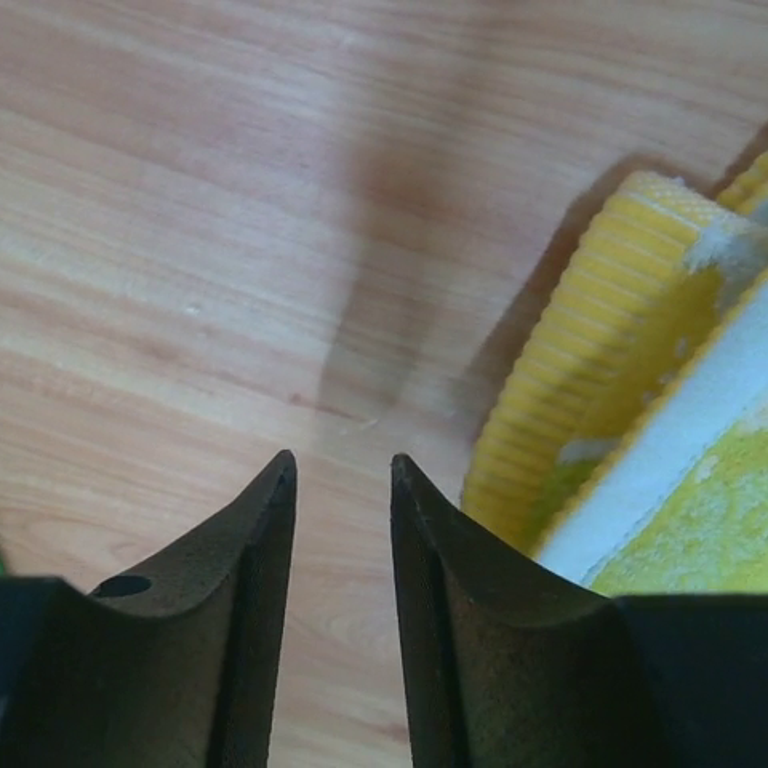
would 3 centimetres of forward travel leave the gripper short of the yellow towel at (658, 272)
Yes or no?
no
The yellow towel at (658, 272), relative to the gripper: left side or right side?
Right, no doubt.
